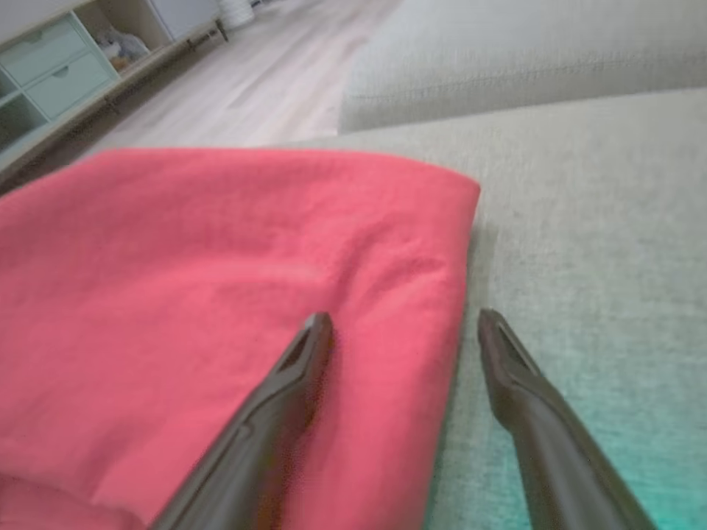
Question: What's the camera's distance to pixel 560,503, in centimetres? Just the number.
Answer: 5.3

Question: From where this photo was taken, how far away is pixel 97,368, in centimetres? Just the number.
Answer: 11.0

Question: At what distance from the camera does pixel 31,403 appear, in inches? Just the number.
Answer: 4.2

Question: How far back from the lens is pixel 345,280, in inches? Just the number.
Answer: 4.3

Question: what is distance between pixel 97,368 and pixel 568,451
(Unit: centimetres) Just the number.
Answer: 12.4

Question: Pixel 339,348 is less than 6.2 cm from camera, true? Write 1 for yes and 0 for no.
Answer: 0

